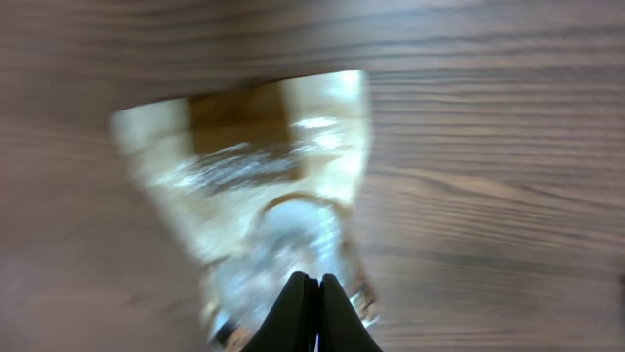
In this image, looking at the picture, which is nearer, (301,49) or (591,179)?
(301,49)

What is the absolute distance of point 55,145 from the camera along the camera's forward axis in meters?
0.220

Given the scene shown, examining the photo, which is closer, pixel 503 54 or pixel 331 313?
pixel 331 313

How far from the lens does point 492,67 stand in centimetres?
19.1

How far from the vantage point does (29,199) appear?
0.243 m

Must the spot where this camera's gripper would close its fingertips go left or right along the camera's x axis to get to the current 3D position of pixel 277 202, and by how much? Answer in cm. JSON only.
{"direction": "left", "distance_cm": 2.3}

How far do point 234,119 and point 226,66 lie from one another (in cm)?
3.3

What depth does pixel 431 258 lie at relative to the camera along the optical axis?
268 millimetres

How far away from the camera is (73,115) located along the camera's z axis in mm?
209

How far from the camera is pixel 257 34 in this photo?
0.184 m

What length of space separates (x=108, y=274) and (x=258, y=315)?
0.145 metres

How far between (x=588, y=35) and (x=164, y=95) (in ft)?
0.841

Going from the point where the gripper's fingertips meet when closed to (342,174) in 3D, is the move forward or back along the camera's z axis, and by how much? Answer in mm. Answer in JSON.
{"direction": "forward", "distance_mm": 118}

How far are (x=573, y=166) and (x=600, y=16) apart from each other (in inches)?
3.85

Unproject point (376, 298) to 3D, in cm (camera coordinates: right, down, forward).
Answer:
(5.9, 11.2, 29.2)

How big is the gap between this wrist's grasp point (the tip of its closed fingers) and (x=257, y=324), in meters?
0.188

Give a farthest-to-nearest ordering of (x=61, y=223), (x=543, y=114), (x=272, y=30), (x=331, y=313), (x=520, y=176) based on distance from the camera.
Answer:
(x=61, y=223) > (x=520, y=176) > (x=543, y=114) > (x=272, y=30) > (x=331, y=313)

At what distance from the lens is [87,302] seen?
11.91 inches

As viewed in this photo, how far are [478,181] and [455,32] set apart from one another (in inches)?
4.16

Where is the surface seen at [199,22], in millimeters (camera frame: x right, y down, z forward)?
(-65, -89, 181)

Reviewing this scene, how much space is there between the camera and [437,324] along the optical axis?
31.0 centimetres

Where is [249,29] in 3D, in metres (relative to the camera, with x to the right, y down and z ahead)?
(-0.037, -0.085, 0.183)

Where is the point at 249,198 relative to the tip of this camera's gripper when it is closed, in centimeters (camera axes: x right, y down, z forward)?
(-4.2, -1.9, 12.0)

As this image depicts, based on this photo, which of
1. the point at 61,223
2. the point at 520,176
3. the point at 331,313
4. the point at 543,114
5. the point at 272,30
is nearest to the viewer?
the point at 331,313

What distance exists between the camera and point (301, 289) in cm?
8.0

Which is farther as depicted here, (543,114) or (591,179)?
(591,179)

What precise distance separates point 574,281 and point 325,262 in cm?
22.9
